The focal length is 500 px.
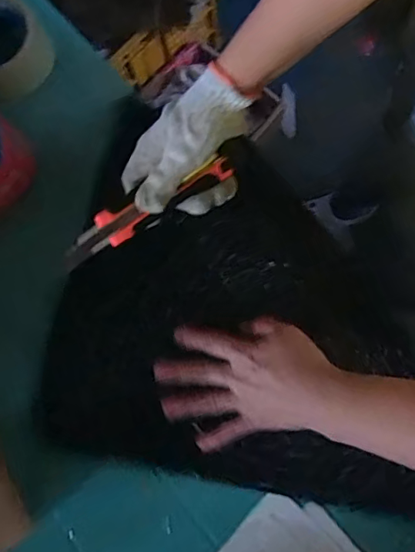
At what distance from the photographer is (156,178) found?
15.62 inches

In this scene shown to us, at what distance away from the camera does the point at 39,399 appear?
1.546 ft

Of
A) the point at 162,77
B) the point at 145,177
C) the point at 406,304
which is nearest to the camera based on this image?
the point at 145,177

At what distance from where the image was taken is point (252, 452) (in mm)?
455

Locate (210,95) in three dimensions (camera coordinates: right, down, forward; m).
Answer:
(0.002, -0.144, 0.382)

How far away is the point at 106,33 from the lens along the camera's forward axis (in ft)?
3.197

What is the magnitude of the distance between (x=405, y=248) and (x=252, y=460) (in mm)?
416

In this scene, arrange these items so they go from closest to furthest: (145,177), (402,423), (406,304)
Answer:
(402,423) < (145,177) < (406,304)

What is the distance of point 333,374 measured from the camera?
38.2cm

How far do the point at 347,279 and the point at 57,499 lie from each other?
480 millimetres

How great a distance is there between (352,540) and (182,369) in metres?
0.193

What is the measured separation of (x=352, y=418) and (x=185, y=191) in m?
0.221

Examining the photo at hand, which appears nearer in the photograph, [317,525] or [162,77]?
[317,525]

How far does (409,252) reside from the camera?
72.0 centimetres

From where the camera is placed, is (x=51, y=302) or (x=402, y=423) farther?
(x=51, y=302)

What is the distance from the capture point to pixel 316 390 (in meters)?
0.383

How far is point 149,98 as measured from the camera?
43.05 inches

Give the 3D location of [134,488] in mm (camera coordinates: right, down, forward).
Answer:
(-60, 176, 459)

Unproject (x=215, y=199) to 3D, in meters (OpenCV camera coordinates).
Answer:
(0.008, -0.070, 0.448)

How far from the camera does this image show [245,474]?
45.4 cm

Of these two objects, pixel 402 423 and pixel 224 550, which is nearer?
pixel 402 423

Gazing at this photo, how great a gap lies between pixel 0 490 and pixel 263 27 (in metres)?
0.406

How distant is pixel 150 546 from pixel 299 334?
21.5cm
